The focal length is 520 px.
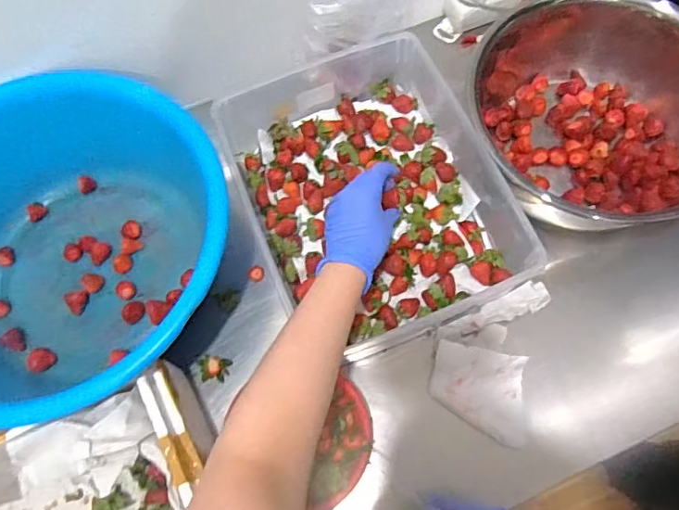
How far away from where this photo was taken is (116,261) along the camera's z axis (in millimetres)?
673

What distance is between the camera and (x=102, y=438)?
49.5 centimetres

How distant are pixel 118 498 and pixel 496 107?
67.3 cm

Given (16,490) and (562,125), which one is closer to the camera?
(16,490)

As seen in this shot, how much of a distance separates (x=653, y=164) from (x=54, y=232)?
2.648 ft

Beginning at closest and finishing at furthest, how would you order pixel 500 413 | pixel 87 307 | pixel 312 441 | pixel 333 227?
pixel 312 441
pixel 333 227
pixel 500 413
pixel 87 307

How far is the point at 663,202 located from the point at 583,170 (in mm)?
107

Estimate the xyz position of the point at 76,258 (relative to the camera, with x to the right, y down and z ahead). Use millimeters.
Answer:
(-348, 4, 694)

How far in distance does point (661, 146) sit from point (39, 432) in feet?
2.72

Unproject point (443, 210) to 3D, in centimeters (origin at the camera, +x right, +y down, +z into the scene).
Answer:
(13.4, -5.7, 66.5)

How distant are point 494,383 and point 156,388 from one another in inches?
14.86

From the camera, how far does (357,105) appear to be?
0.72 meters

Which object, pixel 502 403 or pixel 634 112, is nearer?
pixel 502 403

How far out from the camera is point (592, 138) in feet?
2.33

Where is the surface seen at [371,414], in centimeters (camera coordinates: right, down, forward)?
(3.9, 19.1, 62.1)

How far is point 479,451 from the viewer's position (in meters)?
0.62

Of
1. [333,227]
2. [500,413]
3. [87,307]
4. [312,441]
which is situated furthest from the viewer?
[87,307]

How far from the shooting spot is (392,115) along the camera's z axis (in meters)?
0.72

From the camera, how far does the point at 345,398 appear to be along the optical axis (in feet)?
1.86

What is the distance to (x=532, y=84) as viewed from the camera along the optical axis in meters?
0.74

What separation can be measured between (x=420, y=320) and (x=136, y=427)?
341 mm

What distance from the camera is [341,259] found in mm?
521

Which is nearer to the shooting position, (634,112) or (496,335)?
(496,335)
